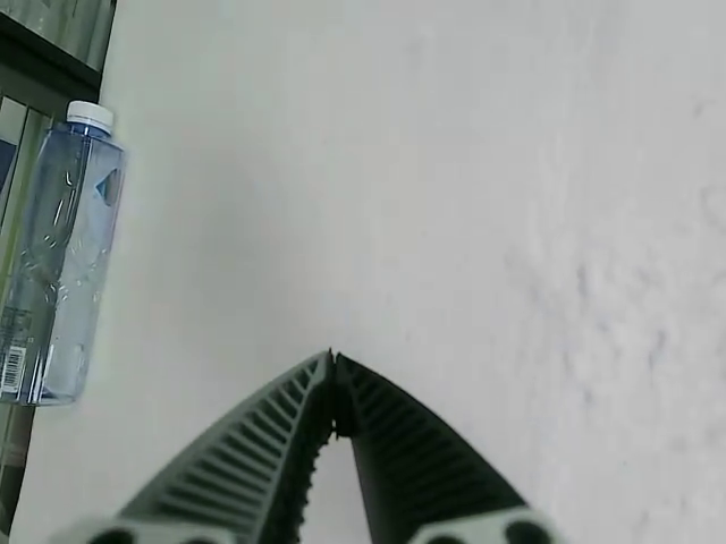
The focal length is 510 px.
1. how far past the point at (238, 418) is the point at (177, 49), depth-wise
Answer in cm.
32.7 cm farther.
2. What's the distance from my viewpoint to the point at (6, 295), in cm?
The camera is 37.2 cm from the point at (6, 295).
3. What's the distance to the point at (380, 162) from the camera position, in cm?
35.2 cm.
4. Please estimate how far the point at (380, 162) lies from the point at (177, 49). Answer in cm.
Around 21.6 cm.
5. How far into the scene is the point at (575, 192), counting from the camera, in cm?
30.7 cm.
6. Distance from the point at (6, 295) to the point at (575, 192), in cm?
Close to 39.6 cm.
